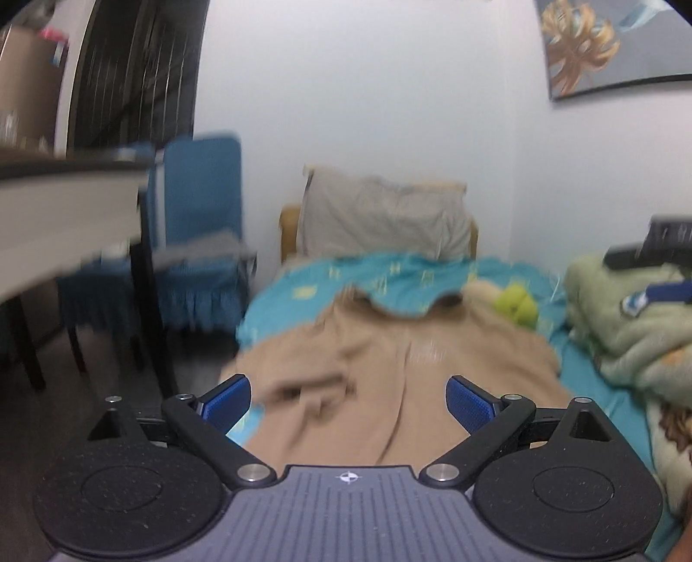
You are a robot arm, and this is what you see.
How far into the scene is the spot at pixel (168, 55), counting from the camera in cm? Answer: roughly 107.0 centimeters
How far into the scene is the spot at pixel (236, 254), counting from the camera in cm? Answer: roughly 105.1 centimeters
How far into the scene is the spot at pixel (504, 327), counting from the camera in cm? Answer: roughly 55.5 centimeters
How far into the scene is the spot at pixel (316, 471), counting from the camera in cm? Answer: roughly 6.0 centimeters
